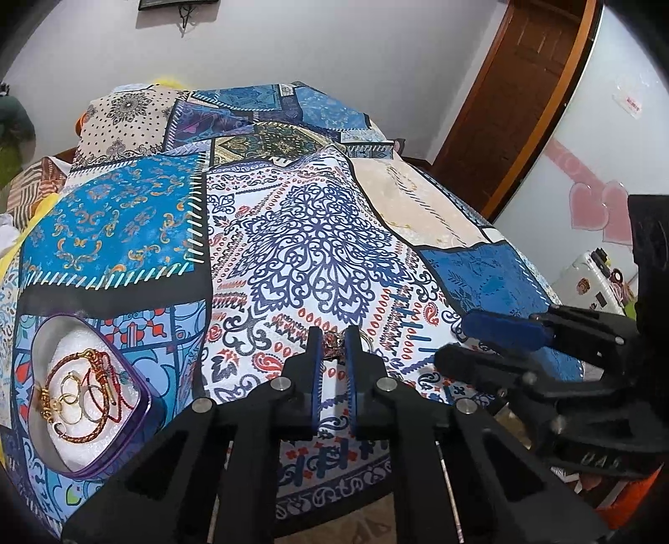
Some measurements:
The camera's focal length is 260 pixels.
### Quick check: how far is pixel (413, 67) from the patterned bedspread at (309, 247), in inches?
72

### Work out how far the wooden door at (514, 96) is from the camera's viewpoint. (in inches)
44

### closer to camera: the patterned bedspread at (309, 247) or pixel (366, 337)?
pixel (366, 337)

